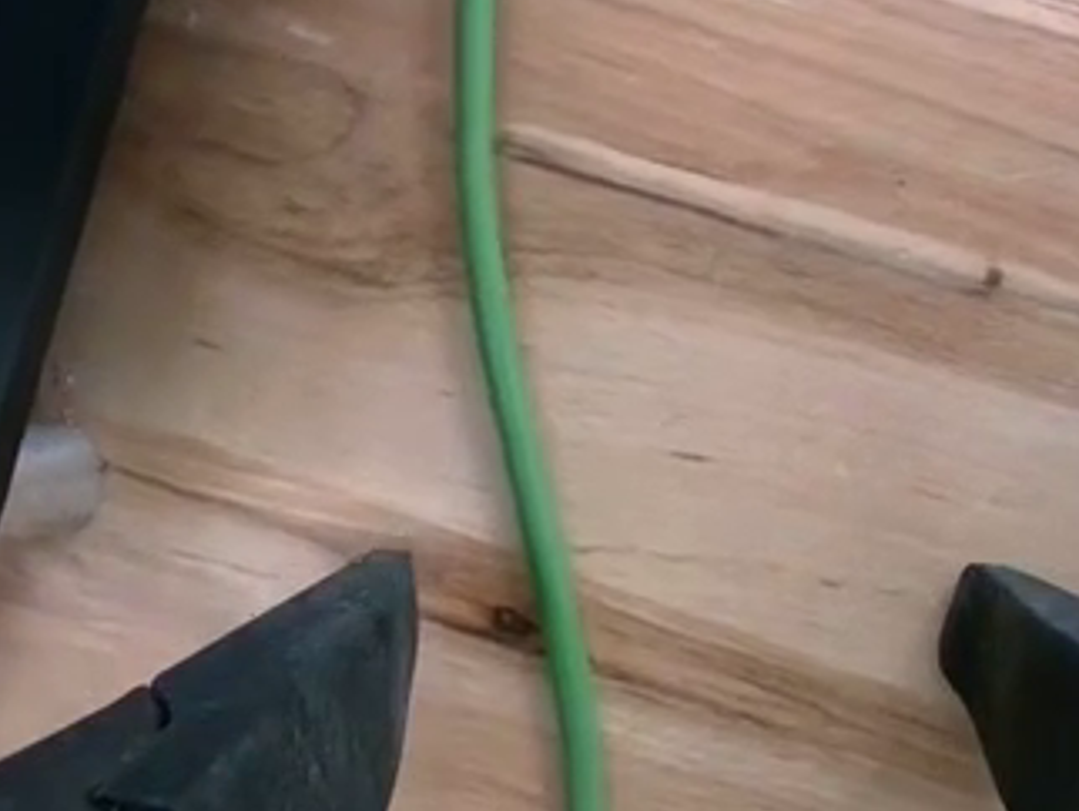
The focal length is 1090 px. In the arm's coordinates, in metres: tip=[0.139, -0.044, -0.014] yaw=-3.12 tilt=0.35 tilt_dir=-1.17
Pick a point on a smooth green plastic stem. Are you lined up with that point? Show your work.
Smooth green plastic stem: at (531, 450)
Going straight down, the gripper lands at: (711, 613)
Offset right in the picture ≈ -0.019 m
Offset up in the picture ≈ 0.016 m
Picture right, in the arm's axes = (cos(yaw), sin(yaw)) = (cos(-3.12), sin(-3.12)) = (-1.000, -0.022)
Picture up, in the arm's axes = (-sin(yaw), cos(yaw)) = (0.022, -1.000)
Move = offset right * picture right + offset up * picture up = -0.019 * (-1.000, -0.022) + 0.016 * (0.022, -1.000) = (0.019, -0.016) m
Goal = tip + move = (0.139, -0.044) + (0.019, -0.016) = (0.158, -0.060) m
Distance to move = sqrt(0.019^2 + (-0.016)^2) = 0.025 m
Lined up (within 0.02 m)? 0.025 >= 0.02, so no
